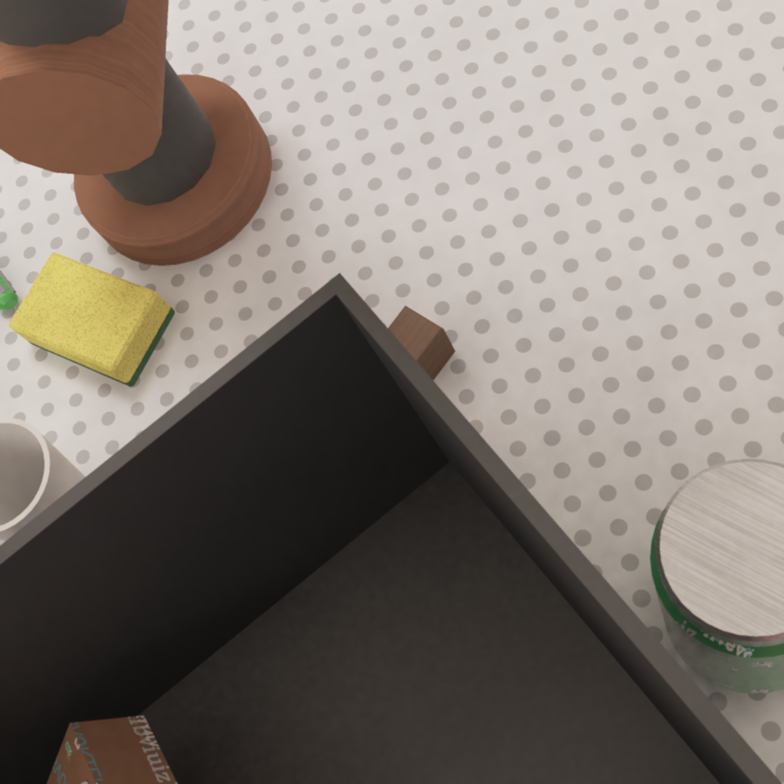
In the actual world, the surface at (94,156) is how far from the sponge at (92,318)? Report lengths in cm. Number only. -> 11.1
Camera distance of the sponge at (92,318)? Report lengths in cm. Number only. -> 75.1
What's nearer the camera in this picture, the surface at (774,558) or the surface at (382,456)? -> surface at (774,558)
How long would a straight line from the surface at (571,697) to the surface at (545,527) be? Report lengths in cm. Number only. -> 22.0
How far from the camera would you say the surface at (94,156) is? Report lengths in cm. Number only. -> 68.5
